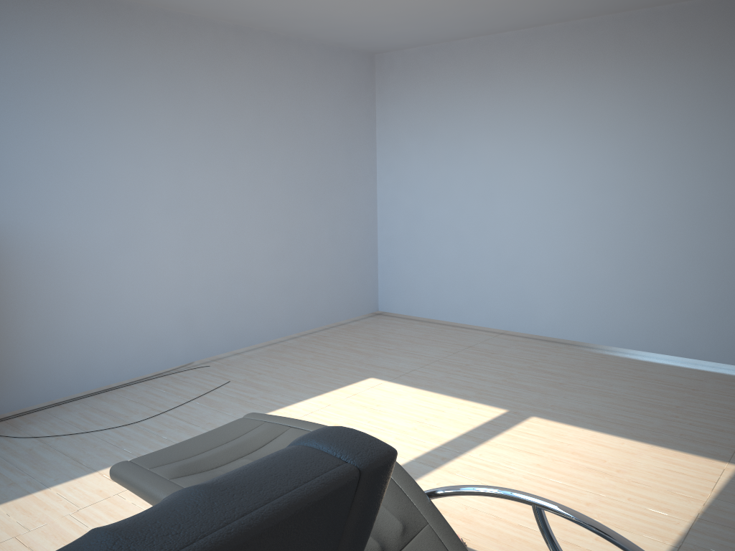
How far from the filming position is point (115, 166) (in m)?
4.81

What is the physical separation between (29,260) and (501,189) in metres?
4.18

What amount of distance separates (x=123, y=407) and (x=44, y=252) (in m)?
1.23

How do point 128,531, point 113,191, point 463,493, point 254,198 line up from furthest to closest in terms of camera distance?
point 254,198 → point 113,191 → point 463,493 → point 128,531

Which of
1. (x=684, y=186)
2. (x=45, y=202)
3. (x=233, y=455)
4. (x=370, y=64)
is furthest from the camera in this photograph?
(x=370, y=64)

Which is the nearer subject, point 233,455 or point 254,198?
point 233,455

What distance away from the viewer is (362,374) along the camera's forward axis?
521 centimetres

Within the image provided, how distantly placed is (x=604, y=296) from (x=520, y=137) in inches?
66.7

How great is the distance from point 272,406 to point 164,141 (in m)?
2.30

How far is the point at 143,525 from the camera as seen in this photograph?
0.66 metres

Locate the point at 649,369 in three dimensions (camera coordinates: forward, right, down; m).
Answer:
(5.24, 2.32, 0.77)

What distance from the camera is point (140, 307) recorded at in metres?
5.08

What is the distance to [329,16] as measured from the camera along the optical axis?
17.6 ft

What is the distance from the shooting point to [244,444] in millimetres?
2217

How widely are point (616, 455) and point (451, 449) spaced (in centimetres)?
94

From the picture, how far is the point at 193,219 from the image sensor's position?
5391mm

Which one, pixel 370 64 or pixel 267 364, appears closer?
pixel 267 364

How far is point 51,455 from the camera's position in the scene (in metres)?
3.77

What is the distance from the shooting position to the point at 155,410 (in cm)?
448

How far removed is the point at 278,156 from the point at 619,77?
123 inches

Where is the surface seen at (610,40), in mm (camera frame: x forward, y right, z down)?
(5451, 2081, -2013)

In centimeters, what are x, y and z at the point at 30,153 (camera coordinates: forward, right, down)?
(433, -229, -83)
